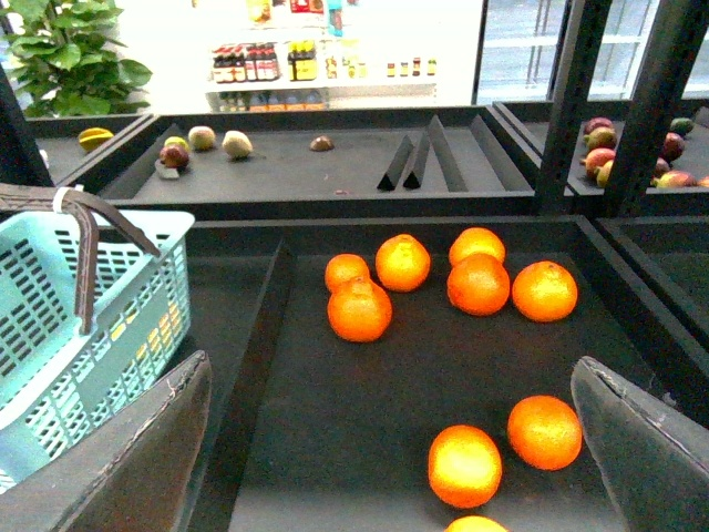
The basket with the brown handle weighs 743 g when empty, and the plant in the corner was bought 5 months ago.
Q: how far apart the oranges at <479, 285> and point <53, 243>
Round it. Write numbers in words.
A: Sixty-five centimetres
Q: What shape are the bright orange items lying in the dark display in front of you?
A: Round, like balls
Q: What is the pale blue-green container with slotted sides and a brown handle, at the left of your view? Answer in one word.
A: Basket
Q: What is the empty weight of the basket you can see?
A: 743 g
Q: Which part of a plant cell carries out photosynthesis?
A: The chloroplast
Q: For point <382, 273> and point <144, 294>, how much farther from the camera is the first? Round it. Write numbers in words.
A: Twenty-three centimetres
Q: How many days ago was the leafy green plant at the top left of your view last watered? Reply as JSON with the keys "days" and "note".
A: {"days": null, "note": "The photo can't show when the plant was last watered."}
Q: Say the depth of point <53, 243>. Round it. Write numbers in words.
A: Sixty-six centimetres
